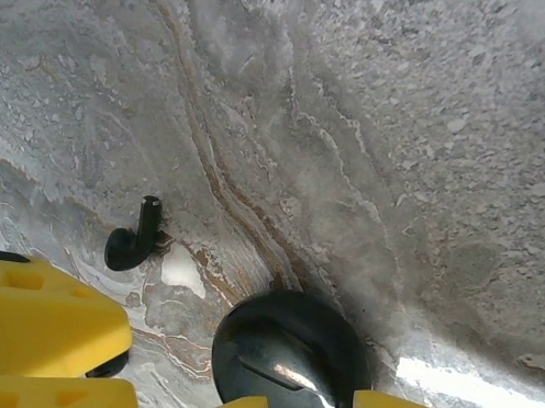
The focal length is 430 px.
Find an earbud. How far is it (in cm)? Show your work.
Pixel: (126, 249)
Endpoints: (108, 267), (161, 209)
Span in the image = √((161 − 108)² + (267 − 209)²) = 79 px
Actual span ≈ 2.9 cm
Depth = focal length × actual span / span in the image = 430 × 2.9 / 79 = 15.8 cm
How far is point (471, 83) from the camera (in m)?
0.091
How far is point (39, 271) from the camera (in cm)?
12.1
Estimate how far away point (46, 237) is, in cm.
19.3
